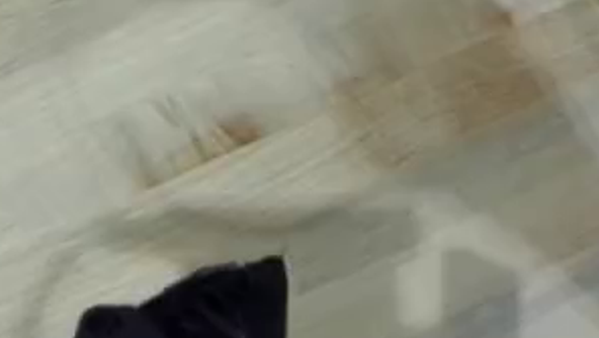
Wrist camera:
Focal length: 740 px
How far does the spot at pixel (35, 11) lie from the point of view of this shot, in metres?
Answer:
0.43 metres or so.
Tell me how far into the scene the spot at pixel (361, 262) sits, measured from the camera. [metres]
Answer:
The camera is 0.42 metres from the spot at pixel (361, 262).
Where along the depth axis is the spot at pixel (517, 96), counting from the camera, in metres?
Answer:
Somewhere near 0.44 metres.
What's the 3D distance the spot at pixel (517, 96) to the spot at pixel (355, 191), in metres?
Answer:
Around 0.11 metres, point to point.
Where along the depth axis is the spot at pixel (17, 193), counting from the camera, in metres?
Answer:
The camera is 0.41 metres from the spot at pixel (17, 193).
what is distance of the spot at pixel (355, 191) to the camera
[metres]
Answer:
The camera is 0.43 metres from the spot at pixel (355, 191).
